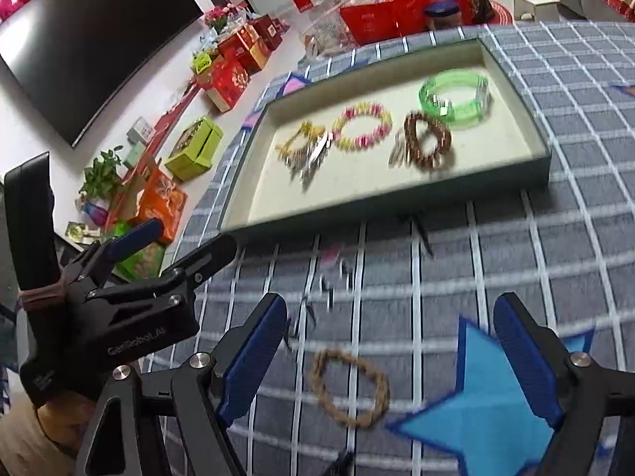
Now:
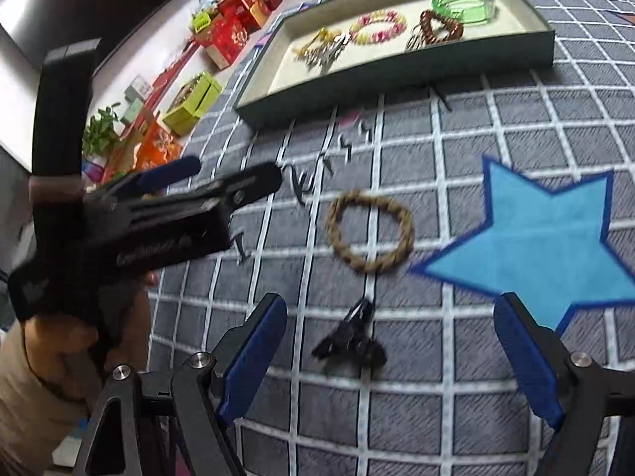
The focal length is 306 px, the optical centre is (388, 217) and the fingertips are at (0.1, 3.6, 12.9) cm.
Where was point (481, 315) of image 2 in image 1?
[445, 468]
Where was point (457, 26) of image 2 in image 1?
[444, 134]
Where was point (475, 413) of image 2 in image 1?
out of view
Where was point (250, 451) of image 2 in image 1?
out of view
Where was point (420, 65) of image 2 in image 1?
[403, 198]
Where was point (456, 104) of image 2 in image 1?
[438, 248]
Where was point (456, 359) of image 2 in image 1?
out of view
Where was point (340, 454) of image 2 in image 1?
out of view
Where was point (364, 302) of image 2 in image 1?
[346, 451]
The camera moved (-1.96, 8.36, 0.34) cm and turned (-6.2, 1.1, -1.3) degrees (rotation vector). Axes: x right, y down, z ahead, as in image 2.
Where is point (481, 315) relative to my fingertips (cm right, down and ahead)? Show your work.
In image 1: (445, 468)
Lens distortion: too large to triangulate
Depth by eye ~ 14.4 cm
Right of the camera ~ 4.7 cm
Down from the camera ~ 4.9 cm
Offset = (right, down, depth) - fingertips = (4.7, 4.9, 14.4) - (0.1, 3.6, 12.9) = (4.6, 1.3, 1.5) cm
If I closed now, would that point be between the fingertips? maybe
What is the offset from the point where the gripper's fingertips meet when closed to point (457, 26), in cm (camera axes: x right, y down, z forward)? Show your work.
In image 1: (444, 134)
Lens distortion: too large to triangulate
Depth by eye ~ 23.5 cm
Right of the camera ~ 6.3 cm
Down from the camera ~ -17.5 cm
Offset = (right, down, depth) - fingertips = (6.3, -17.5, 23.5) - (0.1, 3.6, 12.9) = (6.2, -21.1, 10.6) cm
If I closed now, would that point be between the fingertips? no
